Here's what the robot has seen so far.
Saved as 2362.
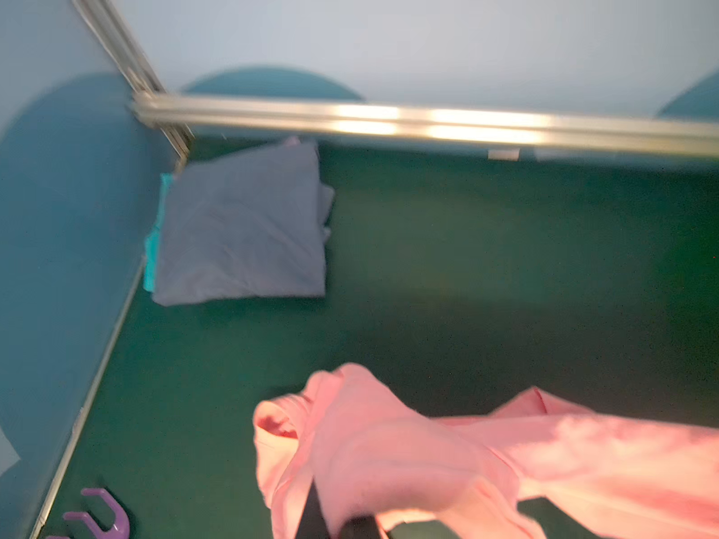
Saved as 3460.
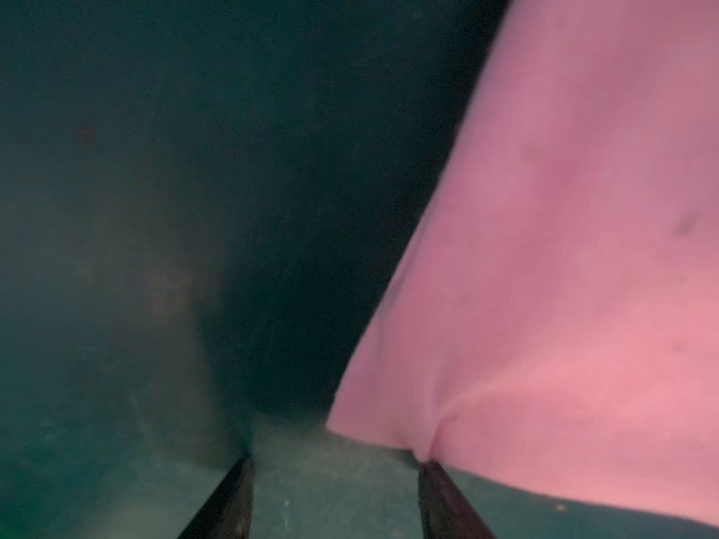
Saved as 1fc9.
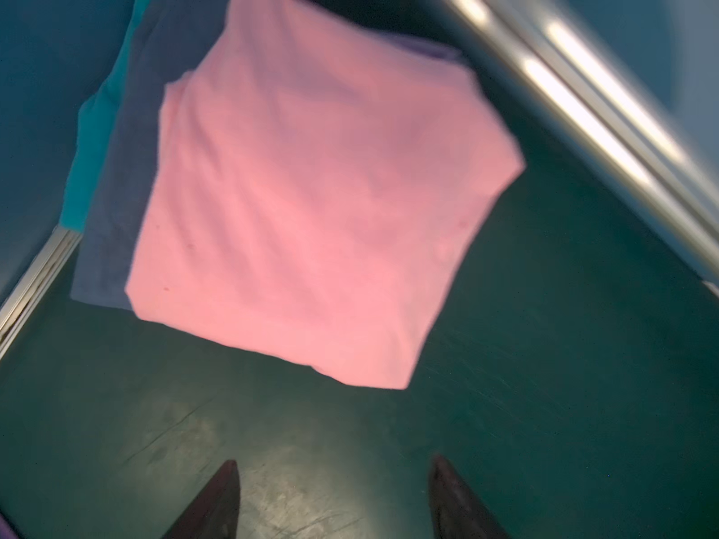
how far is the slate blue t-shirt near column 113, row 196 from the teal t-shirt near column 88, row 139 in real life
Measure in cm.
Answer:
Around 6.0 centimeters.
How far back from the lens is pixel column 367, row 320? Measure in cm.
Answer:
Around 22.2 centimeters.
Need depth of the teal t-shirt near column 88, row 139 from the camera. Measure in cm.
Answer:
Around 20.7 centimeters.
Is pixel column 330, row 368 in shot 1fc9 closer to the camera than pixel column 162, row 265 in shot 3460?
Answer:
No.
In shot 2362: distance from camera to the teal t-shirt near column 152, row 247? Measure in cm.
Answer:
Around 41.9 centimeters.
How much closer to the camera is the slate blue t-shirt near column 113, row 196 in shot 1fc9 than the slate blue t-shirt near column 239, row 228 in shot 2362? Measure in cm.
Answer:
22.3 centimeters.
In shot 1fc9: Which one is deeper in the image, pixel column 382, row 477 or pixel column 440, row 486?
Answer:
Pixel column 382, row 477.
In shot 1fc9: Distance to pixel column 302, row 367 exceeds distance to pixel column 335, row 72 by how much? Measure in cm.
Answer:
Around 8.0 centimeters.
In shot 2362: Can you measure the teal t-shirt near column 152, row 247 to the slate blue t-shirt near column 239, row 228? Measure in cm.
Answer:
Around 13.9 centimeters.
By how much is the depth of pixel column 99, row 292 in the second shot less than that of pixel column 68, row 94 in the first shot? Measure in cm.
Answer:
30.4 centimeters.
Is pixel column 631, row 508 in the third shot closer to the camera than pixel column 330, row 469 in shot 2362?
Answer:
No.
